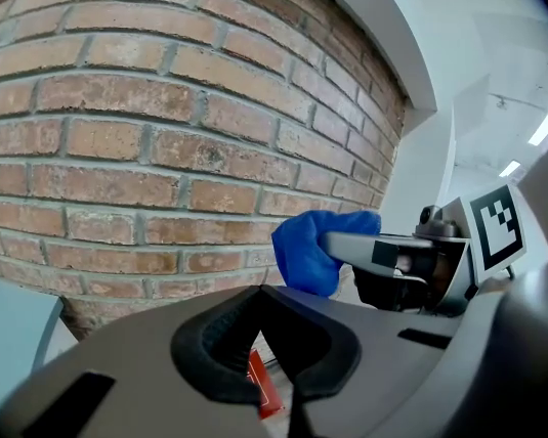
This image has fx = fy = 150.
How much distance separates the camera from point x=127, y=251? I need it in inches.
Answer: 6.9 inches
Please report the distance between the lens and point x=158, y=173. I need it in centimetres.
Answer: 16.6 centimetres
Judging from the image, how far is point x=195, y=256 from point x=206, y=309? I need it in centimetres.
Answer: 20.1 centimetres
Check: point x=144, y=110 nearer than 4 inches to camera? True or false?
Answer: false
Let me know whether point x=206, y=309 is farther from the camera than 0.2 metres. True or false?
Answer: false
